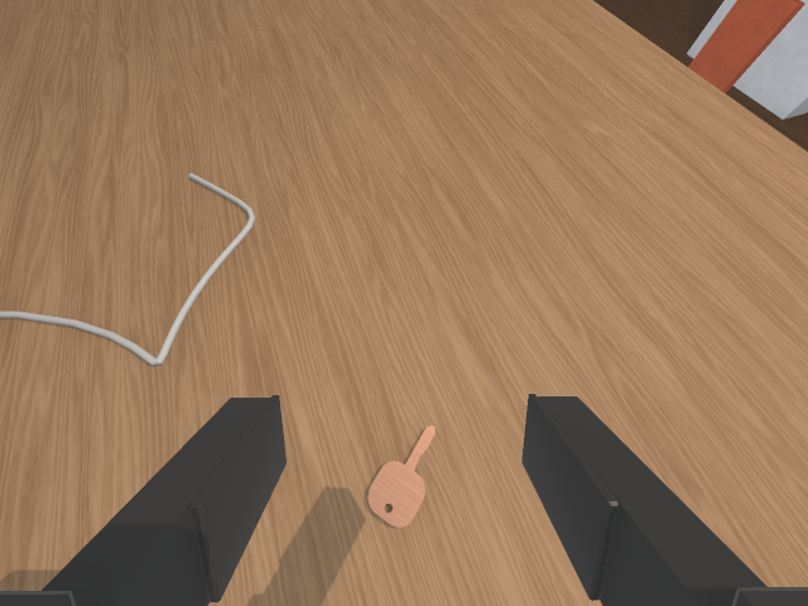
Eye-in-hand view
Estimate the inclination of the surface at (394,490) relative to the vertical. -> 90 degrees
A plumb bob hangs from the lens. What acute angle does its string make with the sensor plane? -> 62 degrees
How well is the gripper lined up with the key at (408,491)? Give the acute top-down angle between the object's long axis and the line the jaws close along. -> 58 degrees
